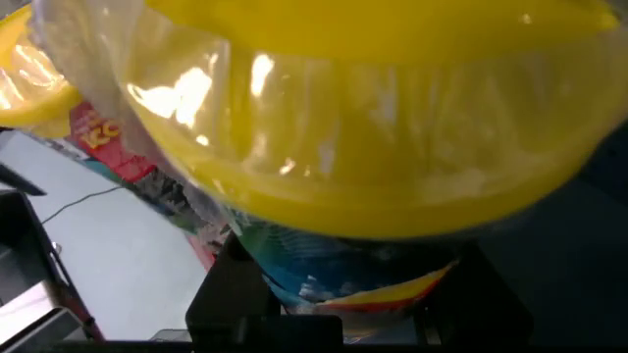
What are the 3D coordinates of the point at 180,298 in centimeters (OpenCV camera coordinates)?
(-49.8, 46.6, 123.0)

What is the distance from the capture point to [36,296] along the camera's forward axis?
44.0 centimetres

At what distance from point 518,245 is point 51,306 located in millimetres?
560

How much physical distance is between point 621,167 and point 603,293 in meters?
0.098

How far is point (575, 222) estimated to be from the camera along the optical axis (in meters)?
0.263

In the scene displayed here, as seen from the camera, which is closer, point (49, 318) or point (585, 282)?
point (585, 282)

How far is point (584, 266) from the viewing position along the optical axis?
0.808 feet

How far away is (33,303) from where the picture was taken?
1.427ft

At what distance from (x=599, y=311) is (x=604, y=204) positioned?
90 mm

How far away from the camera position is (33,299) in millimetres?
438

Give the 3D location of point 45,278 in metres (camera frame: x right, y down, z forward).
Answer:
(-0.376, 0.146, 0.459)

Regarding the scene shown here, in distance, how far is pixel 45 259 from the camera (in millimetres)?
478

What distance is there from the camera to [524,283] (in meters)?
0.246

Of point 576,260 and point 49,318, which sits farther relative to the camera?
point 49,318

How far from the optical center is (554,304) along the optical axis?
0.237 metres

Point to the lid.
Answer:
[373, 147]
